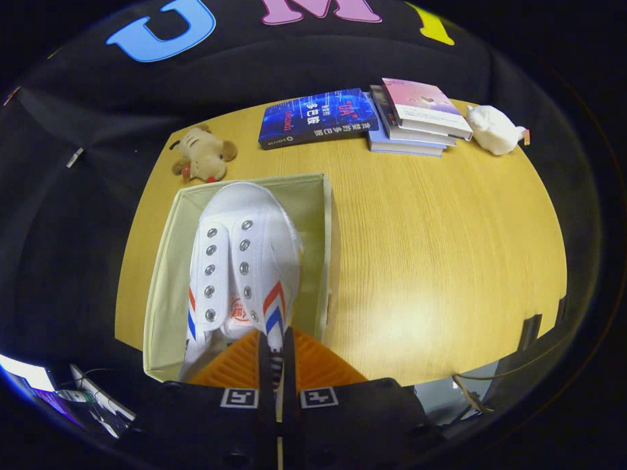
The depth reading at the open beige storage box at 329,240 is 7 inches.
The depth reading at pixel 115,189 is 27 inches.
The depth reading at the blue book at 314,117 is 17 inches.
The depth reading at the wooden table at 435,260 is 13 inches.
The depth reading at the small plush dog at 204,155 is 17 inches.
